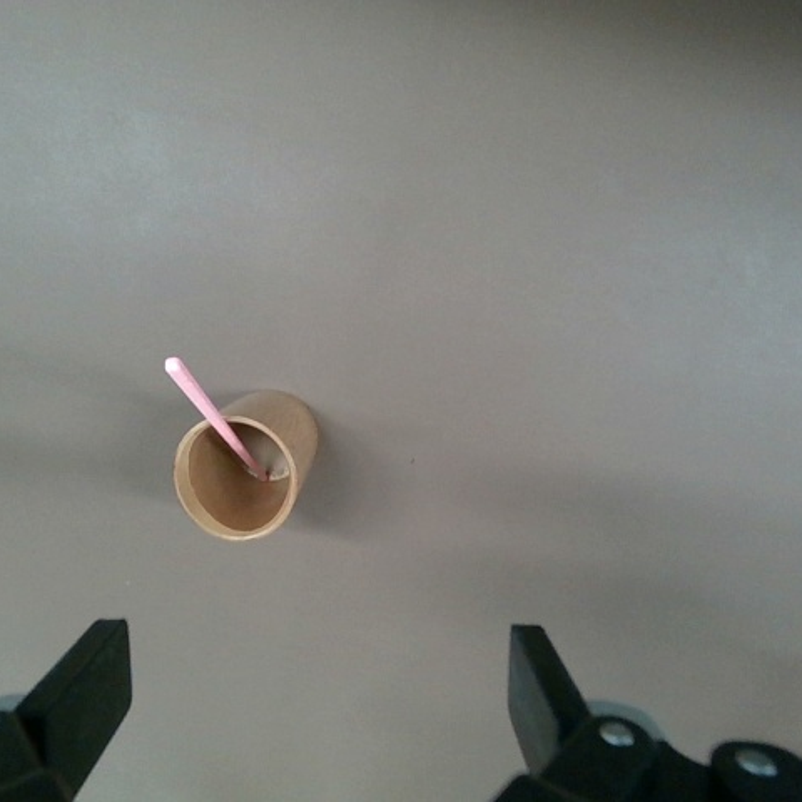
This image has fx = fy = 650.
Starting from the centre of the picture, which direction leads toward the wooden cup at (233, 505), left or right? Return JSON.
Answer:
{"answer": "left"}
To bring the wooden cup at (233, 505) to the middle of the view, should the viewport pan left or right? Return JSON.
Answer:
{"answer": "left"}
